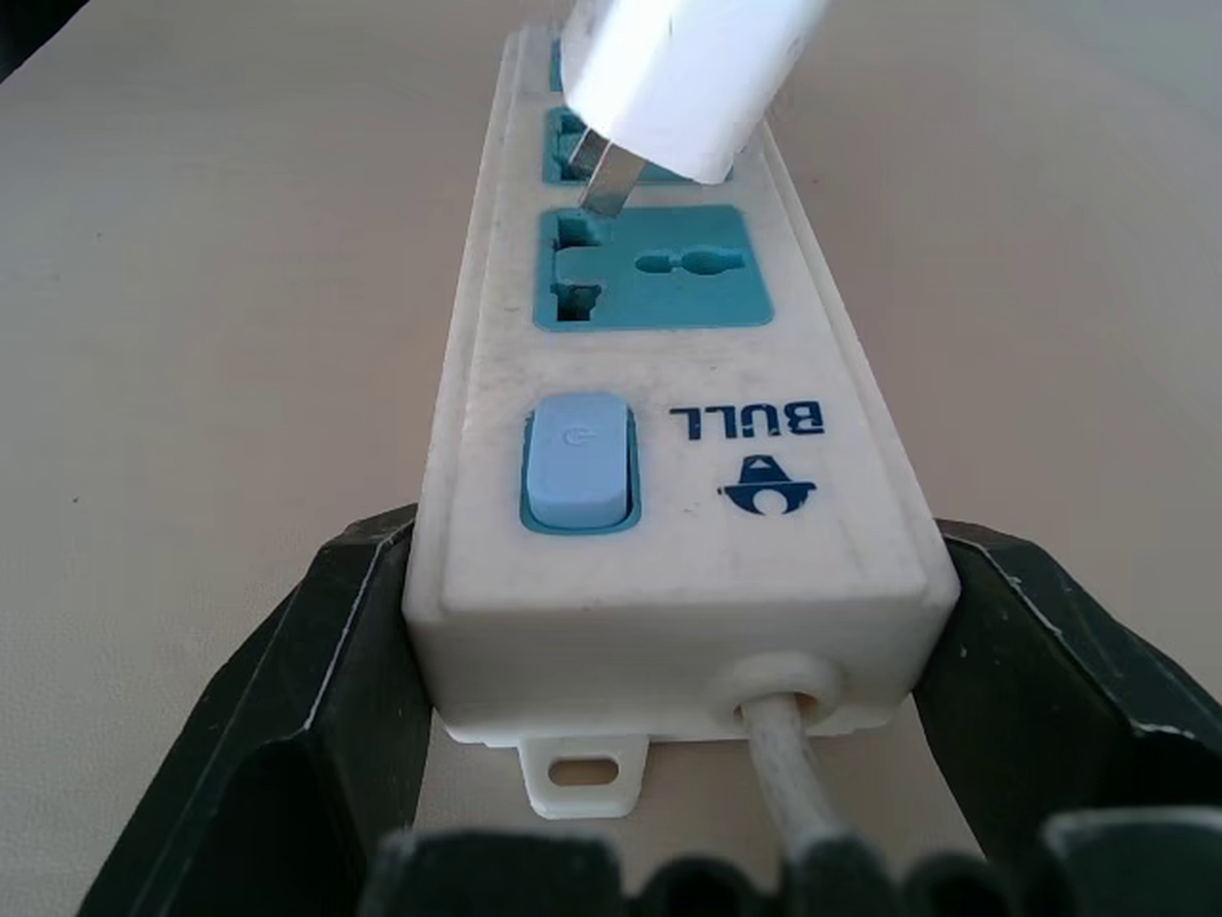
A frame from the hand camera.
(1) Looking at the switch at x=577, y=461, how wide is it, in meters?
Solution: 0.011
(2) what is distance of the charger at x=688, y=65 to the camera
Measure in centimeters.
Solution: 8.7
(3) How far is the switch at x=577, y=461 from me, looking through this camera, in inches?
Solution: 3.2
